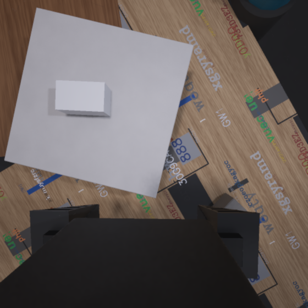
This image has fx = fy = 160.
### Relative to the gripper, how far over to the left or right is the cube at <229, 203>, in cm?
10.9 centimetres to the right

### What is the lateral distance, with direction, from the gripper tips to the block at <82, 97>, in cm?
6.9 centimetres to the left

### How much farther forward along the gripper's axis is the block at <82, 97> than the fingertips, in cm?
3.4 centimetres

